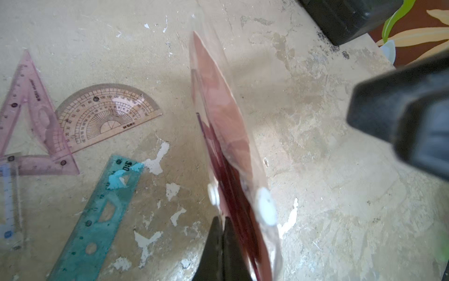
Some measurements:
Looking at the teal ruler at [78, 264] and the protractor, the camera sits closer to the teal ruler.
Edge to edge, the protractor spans 5.6 cm.
